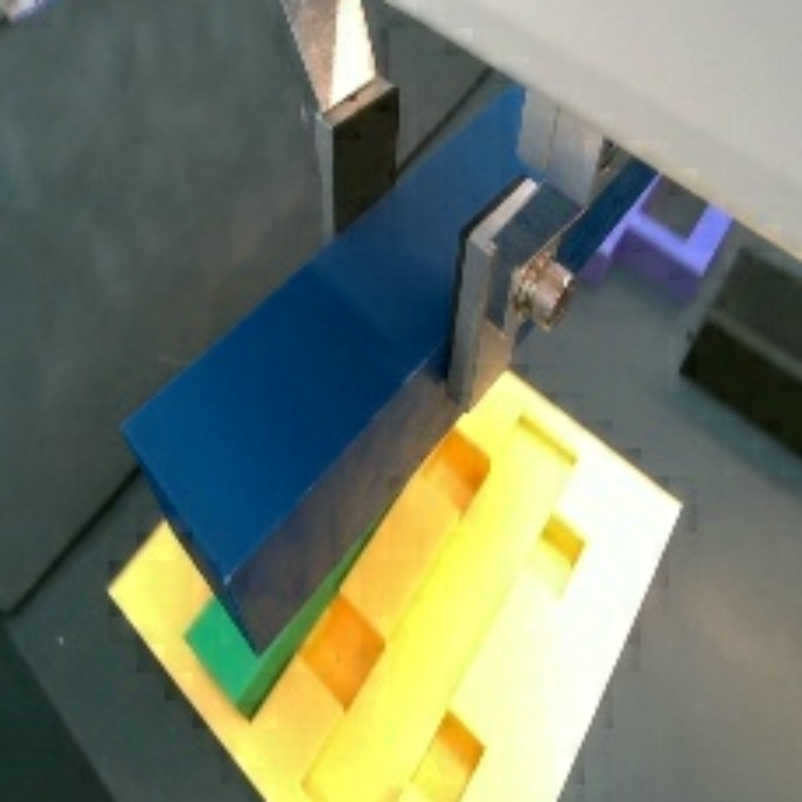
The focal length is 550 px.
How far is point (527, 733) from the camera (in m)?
0.266
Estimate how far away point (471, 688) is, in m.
0.275
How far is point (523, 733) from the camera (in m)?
0.266
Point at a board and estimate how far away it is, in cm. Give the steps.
Location: (590, 639)
Opposite edges: (242, 773), (637, 471)
Apparent span = √((637 - 242)² + (773 - 471)²) = 497 px
Actual span ≈ 24.9 cm
Distance from the camera = focal length × actual span / apparent span = 550 × 24.9 / 497 = 27.6 cm
